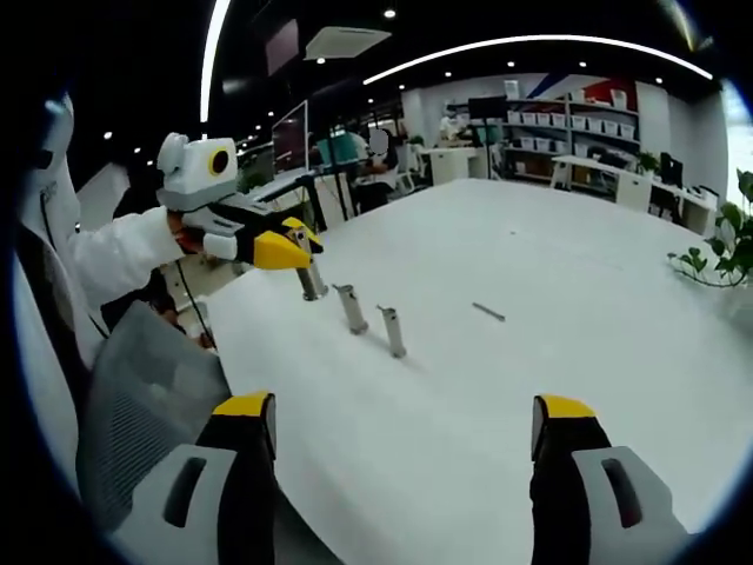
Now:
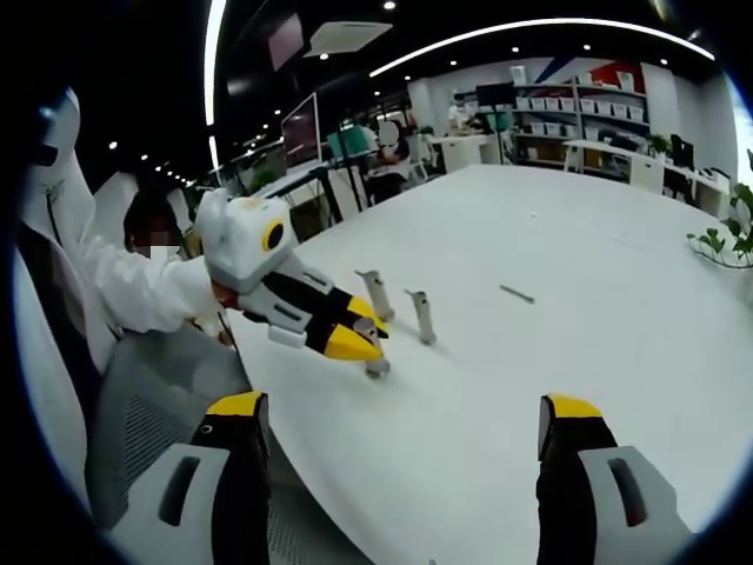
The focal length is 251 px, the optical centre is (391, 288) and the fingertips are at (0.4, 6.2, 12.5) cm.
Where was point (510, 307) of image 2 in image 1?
[481, 325]
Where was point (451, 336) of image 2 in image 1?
[421, 350]
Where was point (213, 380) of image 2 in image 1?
[193, 381]
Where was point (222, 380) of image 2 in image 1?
[202, 381]
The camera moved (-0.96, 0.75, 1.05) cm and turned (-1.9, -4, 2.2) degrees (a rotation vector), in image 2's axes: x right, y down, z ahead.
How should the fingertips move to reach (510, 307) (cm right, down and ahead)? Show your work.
In image 1: (481, 325)
Lens distortion: small
With the camera's turn undone = (481, 325) rotated by (1.9, 4, -2.2) degrees = (502, 314)
Parallax in x = 502 - 510 = -8 px, too small to triangulate
Depth by eye ~ 27.5 cm
Right of the camera ~ 14.2 cm
Down from the camera ~ 2.3 cm
Offset = (right, down, depth) - fingertips = (14.2, 2.3, 27.5) - (0.4, 6.2, 12.5) = (13.8, -3.9, 15.0) cm
Between the fingers? no
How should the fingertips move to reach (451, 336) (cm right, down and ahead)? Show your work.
In image 1: (421, 350)
Lens distortion: too large to triangulate
Depth by eye ~ 26.6 cm
Right of the camera ~ 6.5 cm
Down from the camera ~ 5.3 cm
Offset = (right, down, depth) - fingertips = (6.5, 5.3, 26.6) - (0.4, 6.2, 12.5) = (6.1, -0.9, 14.1) cm
Between the fingers? no
